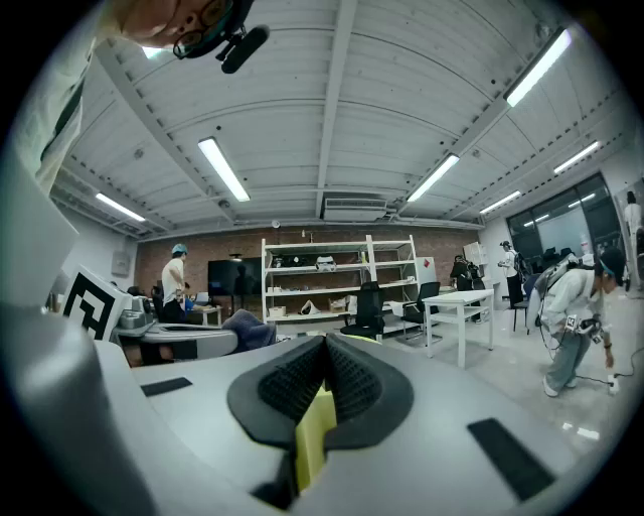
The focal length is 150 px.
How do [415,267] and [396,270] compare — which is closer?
[415,267]

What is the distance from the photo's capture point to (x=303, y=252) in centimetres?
329.5

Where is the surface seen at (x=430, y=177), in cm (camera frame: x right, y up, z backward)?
(167.1, 135.4, -196.7)

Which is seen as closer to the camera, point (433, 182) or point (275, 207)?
point (433, 182)

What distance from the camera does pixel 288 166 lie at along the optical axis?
2.193 metres

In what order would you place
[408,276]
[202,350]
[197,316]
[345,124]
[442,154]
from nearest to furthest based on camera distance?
[202,350] < [345,124] < [442,154] < [197,316] < [408,276]

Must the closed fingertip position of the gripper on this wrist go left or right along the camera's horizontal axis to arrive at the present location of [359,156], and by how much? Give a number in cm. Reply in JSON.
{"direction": "right", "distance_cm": 55.1}

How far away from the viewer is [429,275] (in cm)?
310.1

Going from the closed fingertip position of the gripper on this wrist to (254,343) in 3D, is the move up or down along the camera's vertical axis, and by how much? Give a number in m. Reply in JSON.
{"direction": "down", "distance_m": 0.052}

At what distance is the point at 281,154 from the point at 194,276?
135.87 inches

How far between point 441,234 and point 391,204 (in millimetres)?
2148

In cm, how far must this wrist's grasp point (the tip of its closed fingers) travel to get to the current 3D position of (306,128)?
227.9

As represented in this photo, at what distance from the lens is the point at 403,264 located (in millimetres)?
3386

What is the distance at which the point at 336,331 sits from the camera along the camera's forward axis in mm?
3032

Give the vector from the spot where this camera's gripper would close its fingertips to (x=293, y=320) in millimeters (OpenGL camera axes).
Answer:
(-687, -1213, -3073)

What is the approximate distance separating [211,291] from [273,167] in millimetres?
2675

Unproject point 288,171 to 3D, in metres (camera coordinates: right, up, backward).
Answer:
(-0.620, 1.534, -2.314)

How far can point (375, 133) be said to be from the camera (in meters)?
1.657

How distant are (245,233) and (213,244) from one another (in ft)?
2.881

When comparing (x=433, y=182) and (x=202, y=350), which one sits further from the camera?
(x=433, y=182)

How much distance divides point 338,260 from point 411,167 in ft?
7.943

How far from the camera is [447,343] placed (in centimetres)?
191.7

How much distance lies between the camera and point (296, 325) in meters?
3.166

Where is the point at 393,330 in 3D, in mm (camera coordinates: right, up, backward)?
(1364, -1331, -2744)

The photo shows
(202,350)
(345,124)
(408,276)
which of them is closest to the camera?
(202,350)

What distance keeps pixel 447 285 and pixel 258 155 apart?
17.788ft

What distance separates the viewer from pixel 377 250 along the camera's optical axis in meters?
3.696
